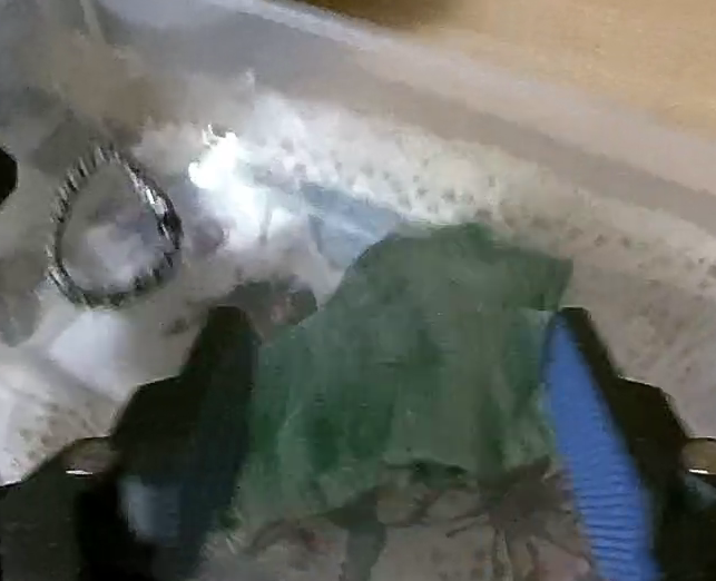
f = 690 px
**farther from camera: the spot at <537, 204> or the crumpled green cloth at <414, 368>?**
spot at <537, 204>

**Is the spot at <707, 206> more than 90 millimetres from where the picture was taken?**
Yes

**Depth to the spot at <226, 36>, please. Answer in mm.**
205

